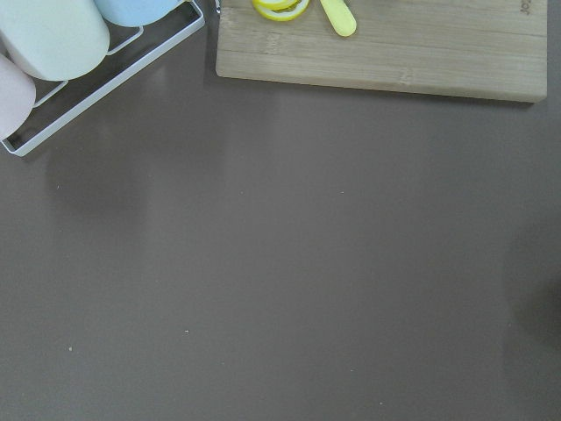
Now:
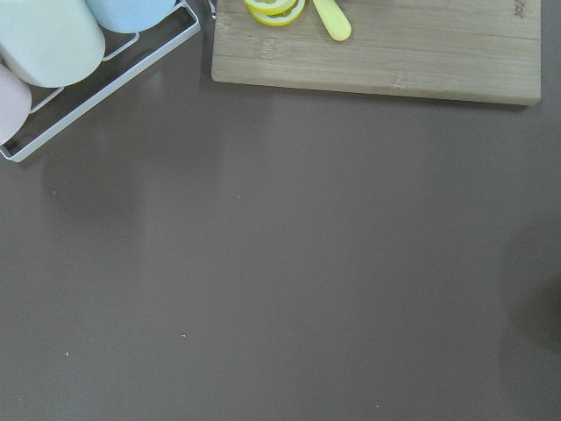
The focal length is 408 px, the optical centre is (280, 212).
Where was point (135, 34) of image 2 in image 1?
[140, 28]
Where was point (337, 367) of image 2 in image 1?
[340, 363]
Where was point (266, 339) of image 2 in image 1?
[269, 335]
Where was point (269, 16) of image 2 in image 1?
[274, 11]
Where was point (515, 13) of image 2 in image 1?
[522, 10]
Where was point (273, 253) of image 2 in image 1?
[277, 249]
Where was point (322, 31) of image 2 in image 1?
[327, 26]
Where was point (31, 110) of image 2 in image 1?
[35, 103]
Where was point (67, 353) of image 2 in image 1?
[70, 348]
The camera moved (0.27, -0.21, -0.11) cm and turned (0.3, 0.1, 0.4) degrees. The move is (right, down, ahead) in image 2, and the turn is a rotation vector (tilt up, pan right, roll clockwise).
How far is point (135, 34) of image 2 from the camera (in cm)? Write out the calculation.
Match in image 1: (140, 28)
Lens distortion: small
Without the rotation = (140, 28) rotated by (-0.3, -0.1, -0.4) degrees = (138, 31)
Shift in x = 138 − 135 = 3 px, too small to triangulate
Depth ≈ 40.5 cm
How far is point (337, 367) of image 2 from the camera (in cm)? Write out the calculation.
Match in image 1: (340, 363)
Lens distortion: small
Without the rotation = (340, 363) rotated by (-0.3, -0.1, -0.4) degrees = (340, 365)
Shift in x = 340 − 337 = 3 px, too small to triangulate
Depth ≈ 39.1 cm
